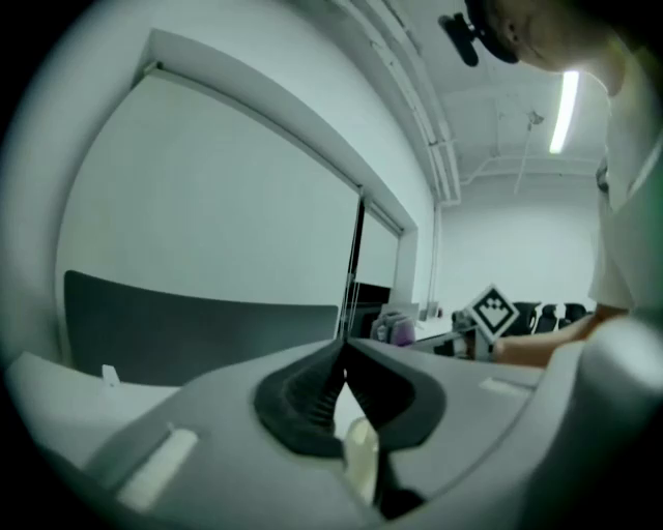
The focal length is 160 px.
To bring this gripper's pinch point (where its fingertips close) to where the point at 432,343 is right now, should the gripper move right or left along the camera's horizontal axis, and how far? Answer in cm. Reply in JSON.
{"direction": "right", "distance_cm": 13.3}

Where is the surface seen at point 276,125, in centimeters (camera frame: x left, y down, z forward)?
(28.2, -63.5, 55.5)

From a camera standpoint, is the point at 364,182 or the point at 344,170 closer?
the point at 344,170

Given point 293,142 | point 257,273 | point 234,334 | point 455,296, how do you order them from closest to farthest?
point 234,334 → point 257,273 → point 293,142 → point 455,296

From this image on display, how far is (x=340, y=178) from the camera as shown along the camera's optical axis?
873 millimetres

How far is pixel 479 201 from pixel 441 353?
3.305 metres

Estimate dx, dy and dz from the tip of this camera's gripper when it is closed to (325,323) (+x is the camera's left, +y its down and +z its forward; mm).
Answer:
(52, 172, 451)

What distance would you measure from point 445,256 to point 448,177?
4.433 ft

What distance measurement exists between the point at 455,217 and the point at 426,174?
98.2cm

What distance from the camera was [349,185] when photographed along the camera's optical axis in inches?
36.94

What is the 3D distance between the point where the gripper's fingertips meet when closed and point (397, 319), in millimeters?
169

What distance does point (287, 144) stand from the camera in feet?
2.003

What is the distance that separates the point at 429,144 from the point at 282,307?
216.4 cm

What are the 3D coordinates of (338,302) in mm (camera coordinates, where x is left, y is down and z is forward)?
(-4, 233, 904)

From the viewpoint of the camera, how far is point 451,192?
2244 mm

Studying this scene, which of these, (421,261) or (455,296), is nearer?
(421,261)

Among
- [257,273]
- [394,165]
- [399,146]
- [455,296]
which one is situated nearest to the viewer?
[257,273]

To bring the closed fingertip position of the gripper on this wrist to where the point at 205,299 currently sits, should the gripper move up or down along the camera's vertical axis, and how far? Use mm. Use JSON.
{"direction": "down", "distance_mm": 30}

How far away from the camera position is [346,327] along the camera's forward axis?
1014 mm

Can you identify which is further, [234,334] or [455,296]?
[455,296]

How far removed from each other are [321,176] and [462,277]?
262.8cm

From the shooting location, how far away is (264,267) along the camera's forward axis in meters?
0.586

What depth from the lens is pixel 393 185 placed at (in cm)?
107.7

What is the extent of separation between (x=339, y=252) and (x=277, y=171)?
20.55 inches

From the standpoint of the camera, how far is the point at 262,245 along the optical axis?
0.575 meters

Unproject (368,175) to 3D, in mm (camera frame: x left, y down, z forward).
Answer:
(-196, -562, 913)

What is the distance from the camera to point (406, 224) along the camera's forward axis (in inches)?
59.49
